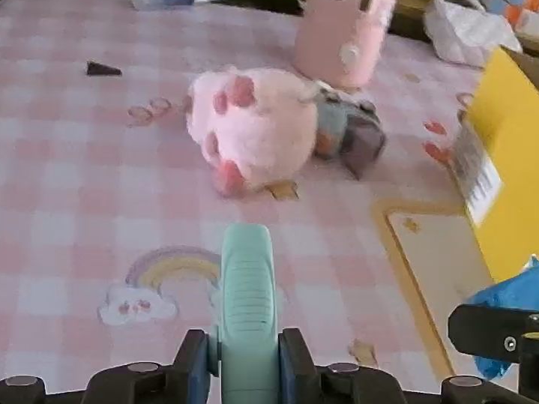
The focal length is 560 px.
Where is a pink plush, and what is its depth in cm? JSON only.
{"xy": [253, 121], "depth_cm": 35.2}
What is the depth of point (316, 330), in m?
0.307
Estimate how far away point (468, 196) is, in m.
0.425
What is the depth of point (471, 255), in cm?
38.3
